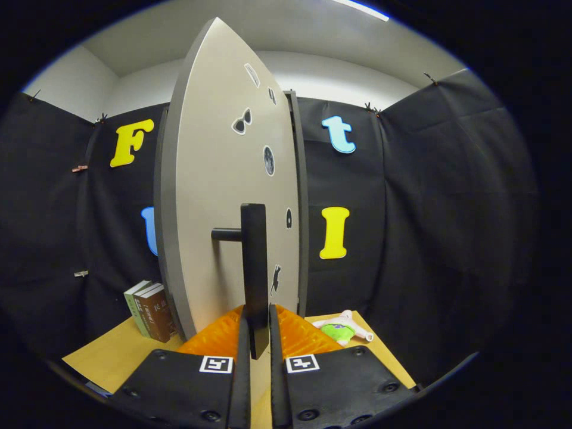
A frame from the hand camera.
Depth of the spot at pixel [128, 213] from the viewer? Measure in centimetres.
66.5

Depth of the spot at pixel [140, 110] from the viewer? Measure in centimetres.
66.6

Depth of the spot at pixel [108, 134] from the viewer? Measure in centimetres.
63.5

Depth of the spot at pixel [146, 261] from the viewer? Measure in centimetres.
66.9

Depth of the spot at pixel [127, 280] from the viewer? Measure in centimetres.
65.0

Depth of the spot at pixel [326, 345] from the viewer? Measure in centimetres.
7.7

